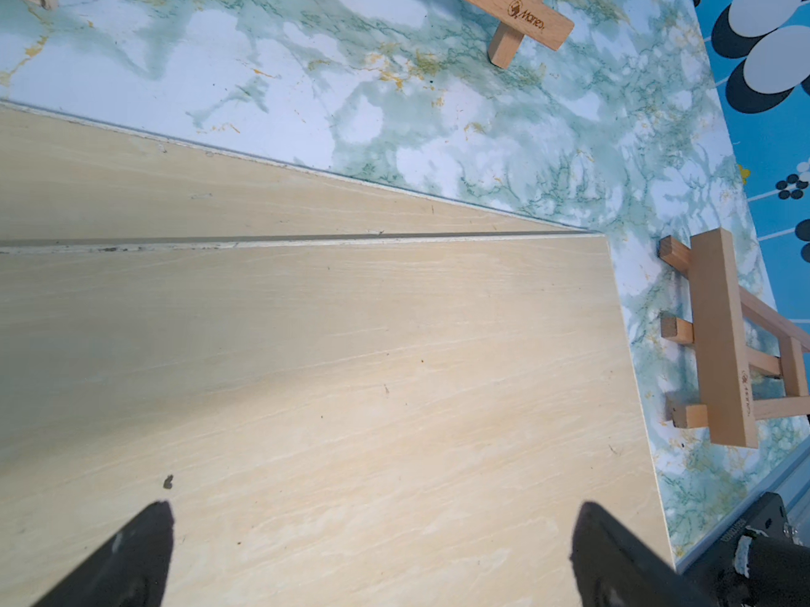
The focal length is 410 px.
Along the approach axis only, how far from the fingertips to the folded easel (centimeters)? Roughly is fine. 26 cm
Is the folded easel positioned to the left or right of the gripper in this frame? Right
